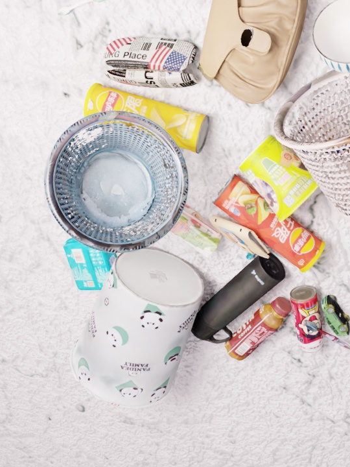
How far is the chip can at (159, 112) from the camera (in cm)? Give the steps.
Edge pixels: (86, 95), (206, 135)
Real size parallel to the image plane ≈ 22.4 cm
Size in the image = √((206 - 86)² + (135 - 95)²) = 126 px
Focal length ≈ 590 px
Depth = focal length · real size / size in the image = 590 · 22.4 / 126 = 104.9 cm
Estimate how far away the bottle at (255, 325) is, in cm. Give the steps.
Edge pixels: (230, 356), (288, 300)
Real size parallel to the image plane ≈ 16.8 cm
Size in the image = √((288 - 230)² + (356 - 300)²) = 81 px
Depth = focal length · real size / size in the image = 590 · 16.8 / 81 = 122.4 cm
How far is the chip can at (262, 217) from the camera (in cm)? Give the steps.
Edge pixels: (223, 189), (316, 261)
Real size parallel to the image plane ≈ 21.8 cm
Size in the image = √((316 - 223)² + (261 - 189)²) = 118 px
Depth = focal length · real size / size in the image = 590 · 21.8 / 118 = 109.0 cm
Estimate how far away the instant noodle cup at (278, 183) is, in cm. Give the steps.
Edge pixels: (255, 148), (301, 204)
Real size parallel to the image plane ≈ 12.5 cm
Size in the image = √((301 - 255)² + (204 - 148)²) = 72 px
Depth = focal length · real size / size in the image = 590 · 12.5 / 72 = 102.4 cm
